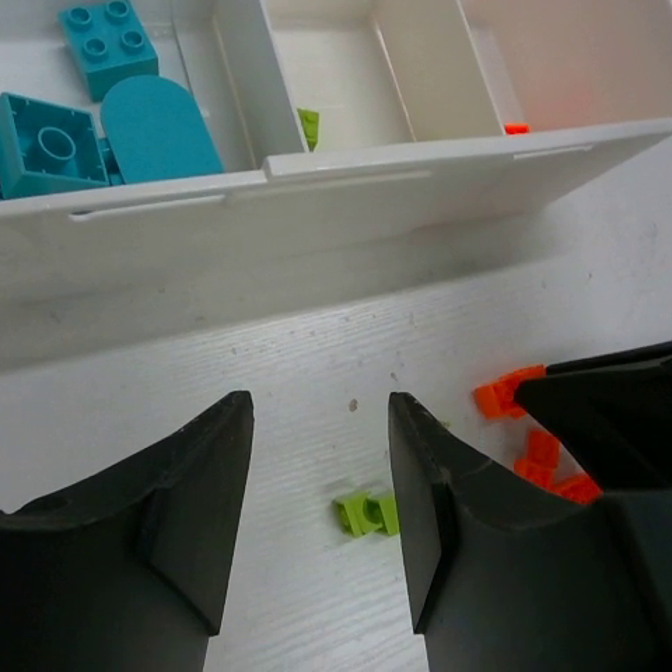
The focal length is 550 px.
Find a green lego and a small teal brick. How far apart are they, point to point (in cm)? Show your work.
Green lego: at (381, 504), depth ~ 22.7 cm
Small teal brick: at (111, 45), depth ~ 23.0 cm
Gap across the image ~ 22.4 cm
Depth gap = 23.0 - 22.7 = 0.3 cm
Total distance = sqrt(gap across the image**2 + depth gap**2) = sqrt(22.4**2 + 0.3**2) = 22.4 cm
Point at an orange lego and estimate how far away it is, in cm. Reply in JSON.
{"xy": [493, 398], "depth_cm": 26.0}
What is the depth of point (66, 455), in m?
0.21
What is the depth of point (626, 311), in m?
0.31
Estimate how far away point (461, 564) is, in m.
0.07
